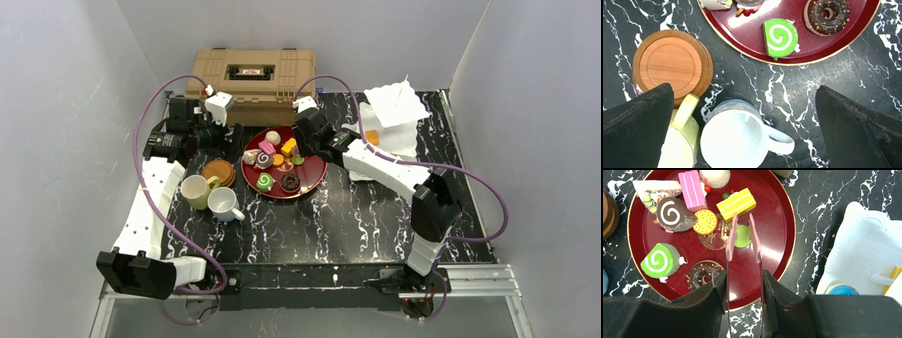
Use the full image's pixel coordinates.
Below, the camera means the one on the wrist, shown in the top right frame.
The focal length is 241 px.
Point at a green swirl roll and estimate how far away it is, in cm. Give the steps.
Pixel: (779, 37)
Edge pixels: (779, 18), (783, 57)
Size in the image = sqrt((783 - 779)**2 + (57 - 18)**2) = 39 px
Physical size ~ 5.7 cm
Depth = focal length * physical size / size in the image = 241 * 5.7 / 39 = 35.2 cm
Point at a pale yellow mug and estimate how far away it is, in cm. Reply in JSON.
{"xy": [677, 147], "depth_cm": 27.7}
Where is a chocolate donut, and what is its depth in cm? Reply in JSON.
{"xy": [827, 12], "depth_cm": 37.4}
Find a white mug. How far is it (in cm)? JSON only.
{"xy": [734, 140], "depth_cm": 31.9}
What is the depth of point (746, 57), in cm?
39.1
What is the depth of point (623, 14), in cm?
37.6
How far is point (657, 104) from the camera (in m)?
0.12
